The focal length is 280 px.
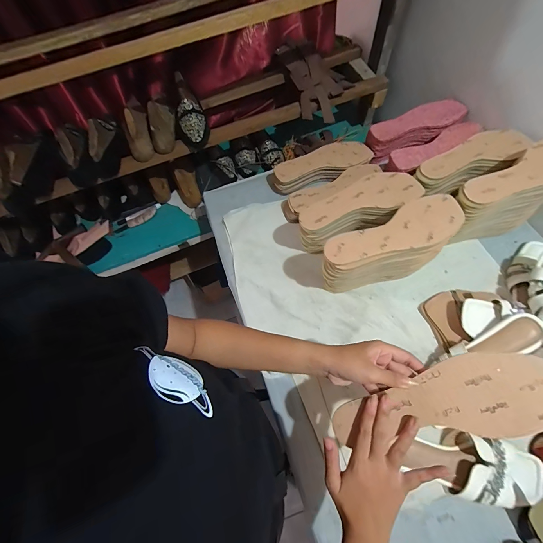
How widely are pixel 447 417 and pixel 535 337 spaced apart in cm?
29.2

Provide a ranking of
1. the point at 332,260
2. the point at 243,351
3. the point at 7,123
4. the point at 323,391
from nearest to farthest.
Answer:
1. the point at 243,351
2. the point at 332,260
3. the point at 323,391
4. the point at 7,123

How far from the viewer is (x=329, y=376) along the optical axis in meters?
0.35

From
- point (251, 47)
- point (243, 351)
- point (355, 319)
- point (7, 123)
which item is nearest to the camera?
point (243, 351)

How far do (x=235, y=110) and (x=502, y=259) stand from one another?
88.3 cm

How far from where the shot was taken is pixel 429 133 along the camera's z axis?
0.70 m

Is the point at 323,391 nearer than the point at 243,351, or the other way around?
the point at 243,351

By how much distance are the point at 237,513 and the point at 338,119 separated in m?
1.18

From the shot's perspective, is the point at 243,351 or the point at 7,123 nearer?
the point at 243,351

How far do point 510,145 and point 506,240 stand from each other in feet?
0.65

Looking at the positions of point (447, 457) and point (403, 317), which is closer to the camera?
point (447, 457)

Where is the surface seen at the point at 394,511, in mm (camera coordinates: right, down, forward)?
(135, 265, 305)

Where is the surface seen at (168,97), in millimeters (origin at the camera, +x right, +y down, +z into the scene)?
(-282, -478, 758)

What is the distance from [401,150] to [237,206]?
0.41 metres

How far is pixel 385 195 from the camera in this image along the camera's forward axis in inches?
20.51

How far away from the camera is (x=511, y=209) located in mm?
511

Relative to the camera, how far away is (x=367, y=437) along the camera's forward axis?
0.32m

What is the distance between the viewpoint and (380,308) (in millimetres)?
573

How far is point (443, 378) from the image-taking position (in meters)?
0.32

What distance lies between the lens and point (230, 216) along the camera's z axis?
68.2 cm

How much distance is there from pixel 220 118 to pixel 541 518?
3.829ft

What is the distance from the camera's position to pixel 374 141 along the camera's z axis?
691 millimetres

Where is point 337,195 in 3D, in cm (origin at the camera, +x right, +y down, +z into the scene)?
(12.6, -14.4, 52.6)
